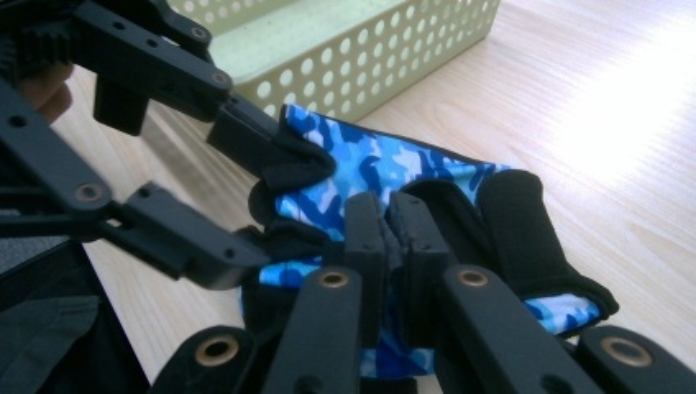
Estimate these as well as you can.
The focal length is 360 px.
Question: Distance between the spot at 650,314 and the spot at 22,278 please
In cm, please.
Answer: 56.7 cm.

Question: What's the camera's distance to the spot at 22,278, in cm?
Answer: 40.0 cm.

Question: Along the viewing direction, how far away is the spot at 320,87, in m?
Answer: 0.223 m.

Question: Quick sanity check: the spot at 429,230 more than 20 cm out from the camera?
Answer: No.

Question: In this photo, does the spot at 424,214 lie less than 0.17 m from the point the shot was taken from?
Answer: Yes.

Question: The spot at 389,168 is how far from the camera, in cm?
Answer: 10.1 cm.

